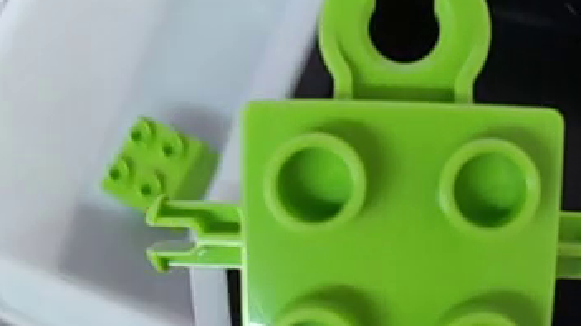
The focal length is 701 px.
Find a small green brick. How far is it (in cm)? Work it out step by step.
Position in the image: (153, 161)
Edges: (139, 212), (180, 131)
Apparent size = √((180 − 139)² + (212 − 131)²) = 91 px
Real size ≈ 3.2 cm
Depth = focal length × real size / apparent size = 701 × 3.2 / 91 = 24.7 cm
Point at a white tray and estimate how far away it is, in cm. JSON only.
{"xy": [2, 202], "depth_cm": 22.1}
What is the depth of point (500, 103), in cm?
24.0
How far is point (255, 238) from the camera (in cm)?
6.5
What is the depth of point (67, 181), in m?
0.253
